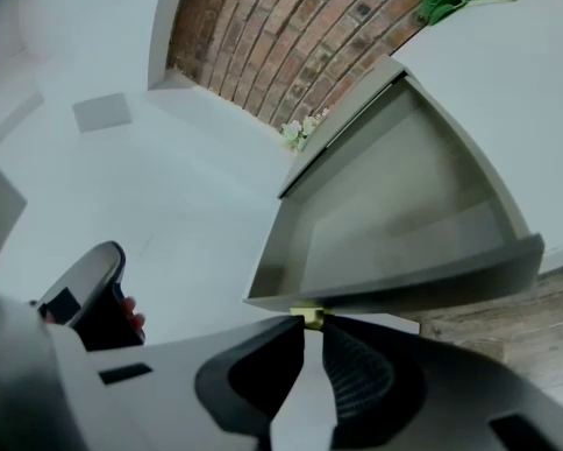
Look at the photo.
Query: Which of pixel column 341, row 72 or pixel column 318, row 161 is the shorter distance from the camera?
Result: Pixel column 318, row 161
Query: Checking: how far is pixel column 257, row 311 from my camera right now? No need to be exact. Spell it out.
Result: Fifty-seven centimetres
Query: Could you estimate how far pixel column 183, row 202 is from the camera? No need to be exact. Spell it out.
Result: Sixty centimetres
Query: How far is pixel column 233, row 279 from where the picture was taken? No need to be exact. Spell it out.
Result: Fifty-eight centimetres
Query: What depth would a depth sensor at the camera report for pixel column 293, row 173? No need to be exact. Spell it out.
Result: Twenty-six centimetres
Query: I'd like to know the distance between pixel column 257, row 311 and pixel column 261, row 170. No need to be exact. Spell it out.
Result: Forty-eight centimetres
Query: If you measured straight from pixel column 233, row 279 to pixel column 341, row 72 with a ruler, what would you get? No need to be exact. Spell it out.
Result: Seventy-four centimetres
